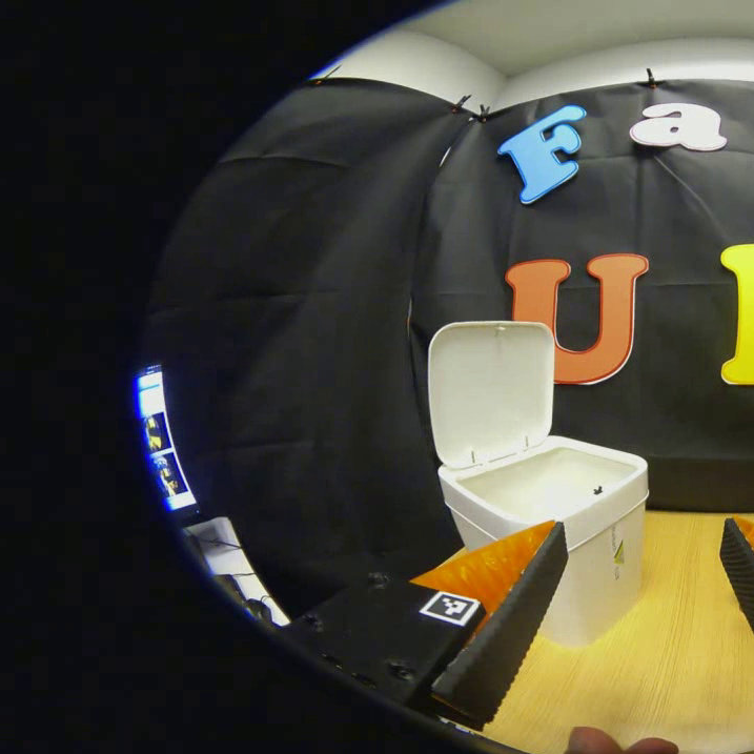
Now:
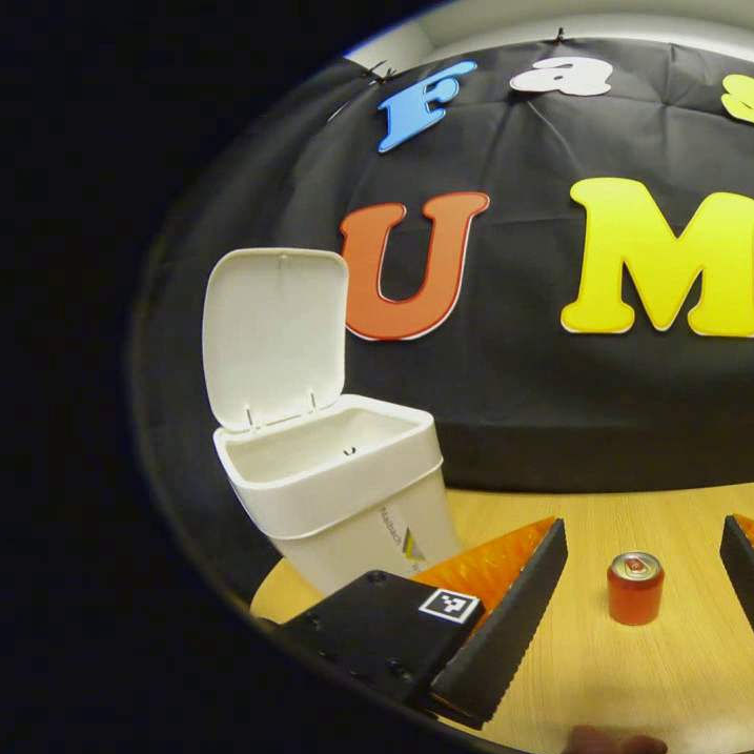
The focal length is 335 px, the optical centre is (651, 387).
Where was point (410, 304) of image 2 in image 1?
[588, 354]
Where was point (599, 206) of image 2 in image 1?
[747, 273]
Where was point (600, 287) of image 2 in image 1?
[753, 346]
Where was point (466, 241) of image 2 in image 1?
[633, 301]
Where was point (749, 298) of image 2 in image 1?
out of view
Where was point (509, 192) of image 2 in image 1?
[663, 254]
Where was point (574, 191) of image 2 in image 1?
[724, 259]
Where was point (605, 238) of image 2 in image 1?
out of view
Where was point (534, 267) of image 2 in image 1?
[692, 323]
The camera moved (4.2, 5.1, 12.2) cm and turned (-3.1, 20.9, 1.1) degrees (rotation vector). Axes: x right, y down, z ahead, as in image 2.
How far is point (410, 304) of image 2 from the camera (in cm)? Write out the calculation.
In image 1: (588, 354)
Lens distortion: too large to triangulate
Estimated depth ≈ 43.3 cm
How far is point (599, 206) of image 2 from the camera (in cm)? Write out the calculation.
In image 1: (747, 273)
Lens distortion: too large to triangulate
Estimated depth ≈ 46.0 cm
